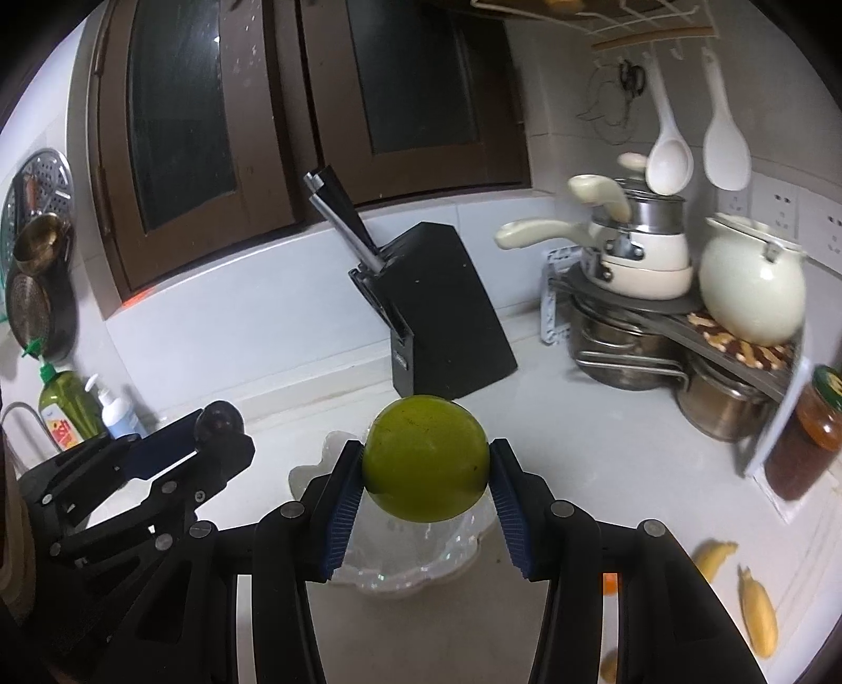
Question: What would you say the width of the green fruit is? In meters, please. Tell me briefly.
Answer: roughly 0.043 m

